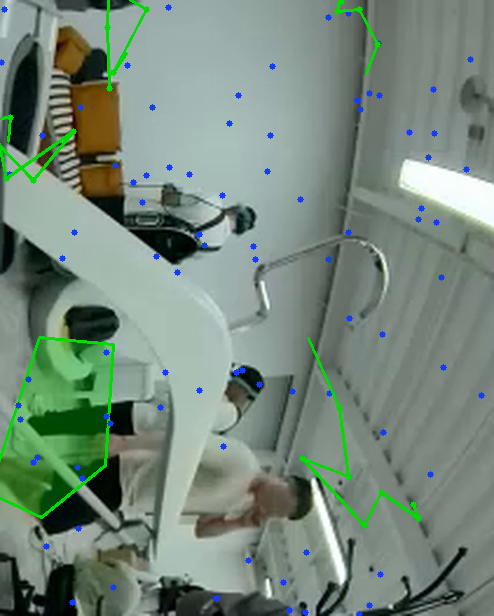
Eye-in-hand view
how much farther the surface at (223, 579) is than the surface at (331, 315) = 0.75 meters.
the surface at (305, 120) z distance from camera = 3.23 meters.
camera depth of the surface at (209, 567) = 4.75 meters.
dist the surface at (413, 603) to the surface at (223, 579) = 5.42 meters.
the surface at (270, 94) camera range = 3.09 meters.
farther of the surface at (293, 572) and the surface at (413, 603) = The surface at (293, 572).
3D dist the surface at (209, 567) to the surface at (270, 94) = 6.32 meters.
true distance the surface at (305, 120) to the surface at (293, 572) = 5.81 meters.
